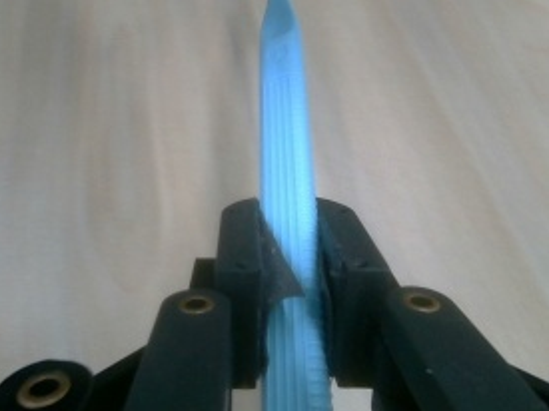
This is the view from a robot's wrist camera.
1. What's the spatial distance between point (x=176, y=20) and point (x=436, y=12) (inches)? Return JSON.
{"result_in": 4.7}
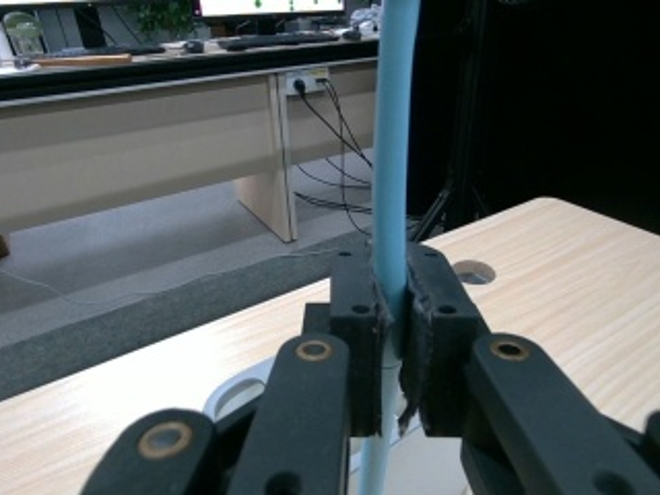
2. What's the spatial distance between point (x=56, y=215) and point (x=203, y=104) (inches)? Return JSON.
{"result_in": 22.8}
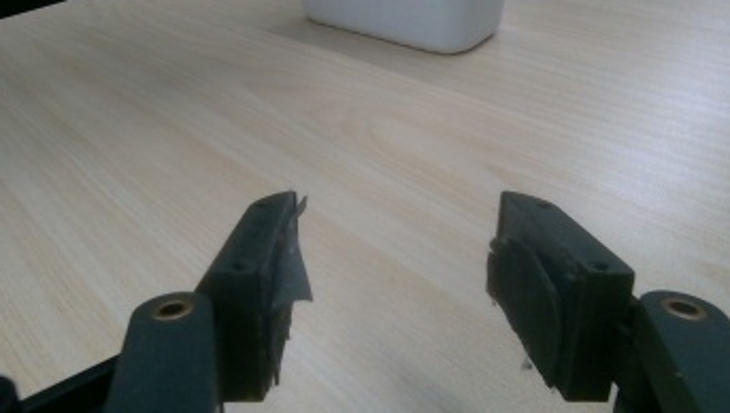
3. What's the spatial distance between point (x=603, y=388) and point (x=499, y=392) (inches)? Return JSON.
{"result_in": 2.4}
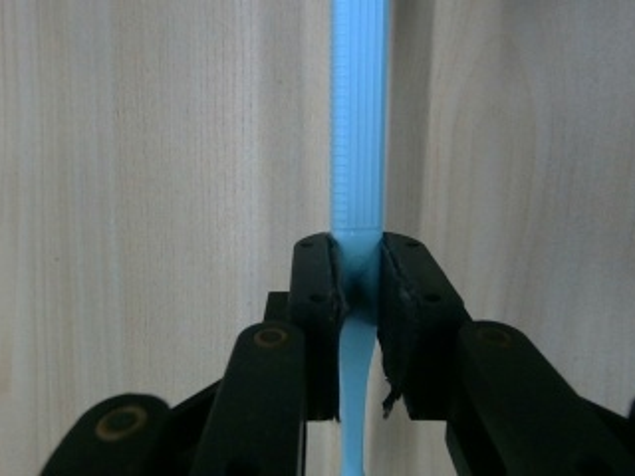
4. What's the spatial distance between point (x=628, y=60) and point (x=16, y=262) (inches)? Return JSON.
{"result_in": 8.8}
